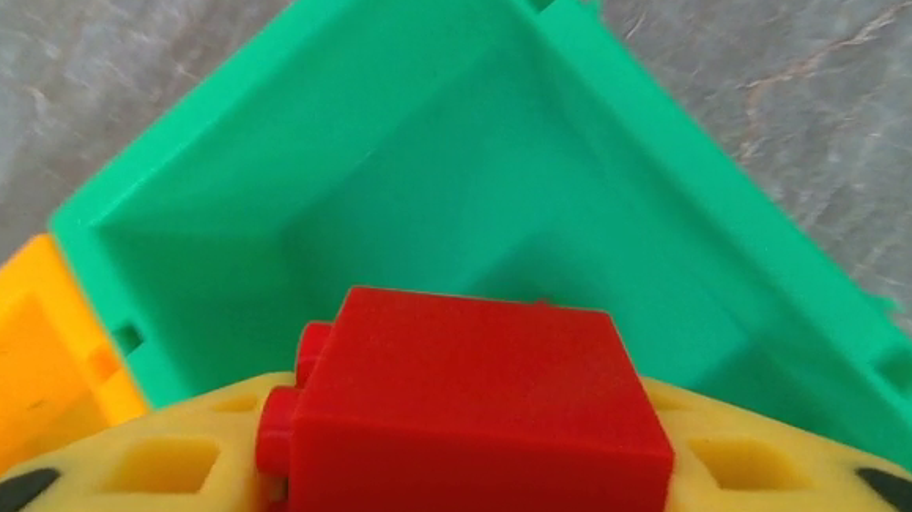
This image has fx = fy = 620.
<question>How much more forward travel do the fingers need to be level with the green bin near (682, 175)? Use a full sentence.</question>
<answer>For the fingertips to be even with the green bin near (682, 175), the arm must advance 3.0 centimeters.</answer>
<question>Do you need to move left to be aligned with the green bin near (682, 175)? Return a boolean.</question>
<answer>False</answer>
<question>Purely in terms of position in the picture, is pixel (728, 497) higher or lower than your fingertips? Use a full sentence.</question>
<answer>In the picture, pixel (728, 497) appears lower than the fingertips.</answer>
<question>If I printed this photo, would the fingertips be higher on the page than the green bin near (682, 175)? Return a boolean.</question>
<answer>False.</answer>
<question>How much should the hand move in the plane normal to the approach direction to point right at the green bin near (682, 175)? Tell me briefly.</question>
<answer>Shift 4.1 centimeters right and 2.4 centimeters up.</answer>
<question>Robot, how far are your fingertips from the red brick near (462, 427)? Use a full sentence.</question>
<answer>The distance separating the red brick near (462, 427) from the fingertips is 3.5 centimeters.</answer>
